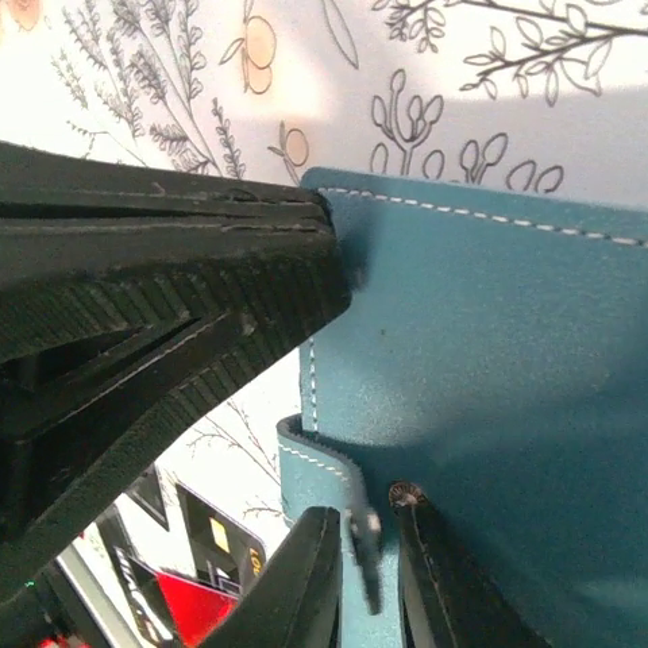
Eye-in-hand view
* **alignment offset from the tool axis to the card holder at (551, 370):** Right: 19 mm; up: 38 mm
